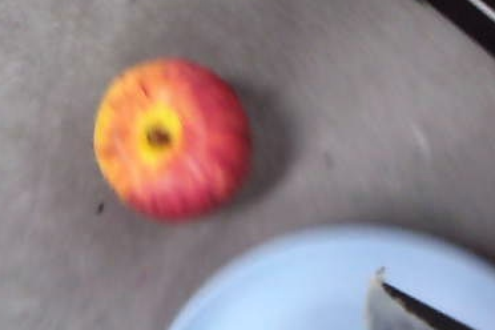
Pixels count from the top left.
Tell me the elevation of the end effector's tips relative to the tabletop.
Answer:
About 6.5 in
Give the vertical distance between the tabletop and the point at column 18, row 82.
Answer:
About 0.0 in
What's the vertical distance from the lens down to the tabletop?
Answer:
About 11.7 in
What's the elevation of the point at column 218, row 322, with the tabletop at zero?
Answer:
About 0.7 in
